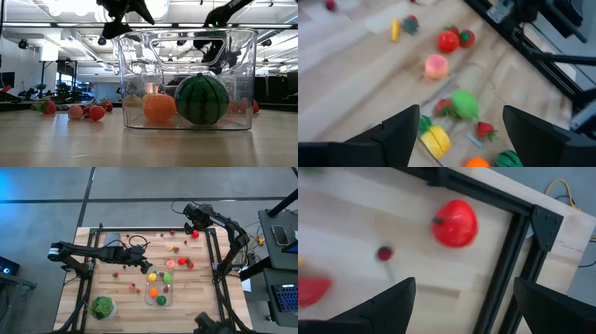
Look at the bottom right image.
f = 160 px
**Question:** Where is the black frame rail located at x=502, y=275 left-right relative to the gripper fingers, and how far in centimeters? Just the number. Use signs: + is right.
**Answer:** 6.5

